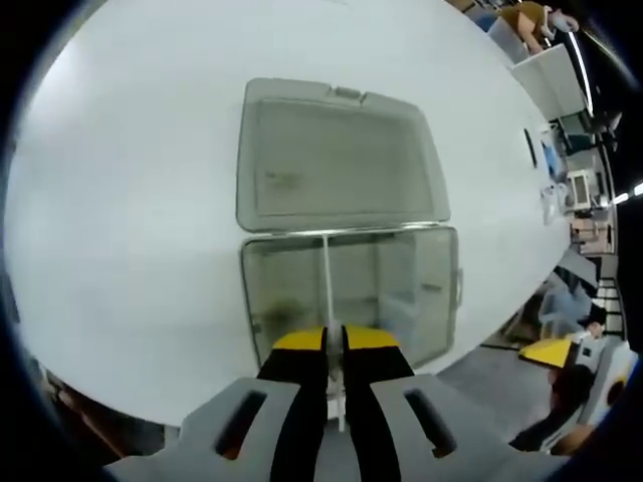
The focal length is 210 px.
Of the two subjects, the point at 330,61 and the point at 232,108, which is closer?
the point at 232,108

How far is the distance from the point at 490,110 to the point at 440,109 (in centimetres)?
20.4

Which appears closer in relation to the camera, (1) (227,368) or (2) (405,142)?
(1) (227,368)

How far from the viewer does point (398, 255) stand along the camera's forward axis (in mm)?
190

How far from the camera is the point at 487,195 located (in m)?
0.248

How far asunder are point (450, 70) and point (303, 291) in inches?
16.34

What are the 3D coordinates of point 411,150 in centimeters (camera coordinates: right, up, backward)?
(7.6, 7.9, -17.9)

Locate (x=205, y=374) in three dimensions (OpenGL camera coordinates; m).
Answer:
(-0.108, -0.120, -0.131)

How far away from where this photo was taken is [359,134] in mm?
163

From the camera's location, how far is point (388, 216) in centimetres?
16.5

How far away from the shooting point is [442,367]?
216mm

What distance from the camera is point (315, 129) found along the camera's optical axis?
0.149m

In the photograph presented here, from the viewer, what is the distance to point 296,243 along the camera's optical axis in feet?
0.525

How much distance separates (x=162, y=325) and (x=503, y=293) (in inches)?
18.16

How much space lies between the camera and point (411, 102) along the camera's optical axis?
8.05 inches

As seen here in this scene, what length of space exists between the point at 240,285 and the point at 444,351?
18.5 cm

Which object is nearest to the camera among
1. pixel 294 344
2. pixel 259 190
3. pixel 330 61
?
pixel 294 344

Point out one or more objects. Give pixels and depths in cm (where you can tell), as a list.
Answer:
- clear plastic box (422, 301)
- white worktop (131, 201)
- thin white divider (329, 286): 16.5 cm
